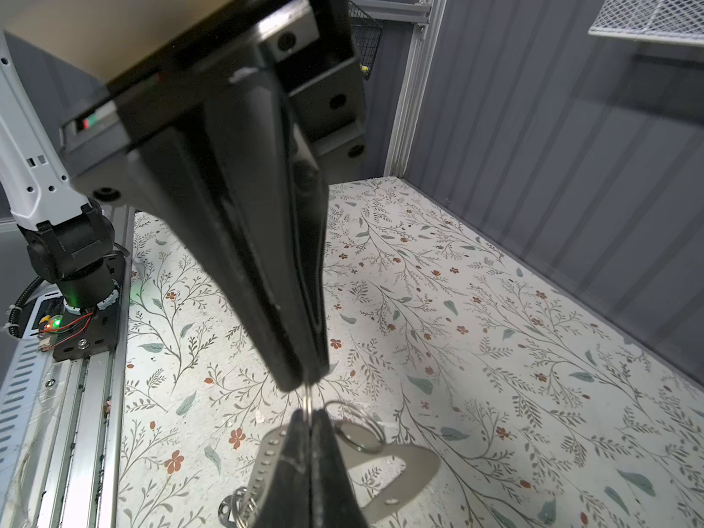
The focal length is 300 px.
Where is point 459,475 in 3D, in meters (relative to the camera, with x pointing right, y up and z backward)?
(0.109, -0.207, -0.333)

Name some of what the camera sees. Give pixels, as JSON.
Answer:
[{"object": "keyring", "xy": [363, 437]}]

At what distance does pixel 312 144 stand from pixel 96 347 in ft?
1.369

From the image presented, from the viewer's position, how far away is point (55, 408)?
0.295 m

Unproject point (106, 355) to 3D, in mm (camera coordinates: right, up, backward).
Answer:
(-324, -113, -352)

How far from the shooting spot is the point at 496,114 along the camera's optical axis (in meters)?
0.676

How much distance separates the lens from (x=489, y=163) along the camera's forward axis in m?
0.713

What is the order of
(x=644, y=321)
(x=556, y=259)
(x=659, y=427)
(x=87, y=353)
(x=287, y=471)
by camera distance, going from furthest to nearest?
(x=556, y=259)
(x=644, y=321)
(x=659, y=427)
(x=87, y=353)
(x=287, y=471)

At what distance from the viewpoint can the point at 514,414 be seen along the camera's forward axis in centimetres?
39.7

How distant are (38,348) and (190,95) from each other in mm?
464

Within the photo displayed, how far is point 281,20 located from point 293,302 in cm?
7.6

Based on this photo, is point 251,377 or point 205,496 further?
point 251,377

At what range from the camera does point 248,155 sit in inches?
3.05

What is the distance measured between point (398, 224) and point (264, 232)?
0.646 metres

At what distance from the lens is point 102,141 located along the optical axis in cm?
8.0

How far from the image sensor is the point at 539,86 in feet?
1.950

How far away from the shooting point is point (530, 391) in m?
0.426

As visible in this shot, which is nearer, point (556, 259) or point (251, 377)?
point (251, 377)
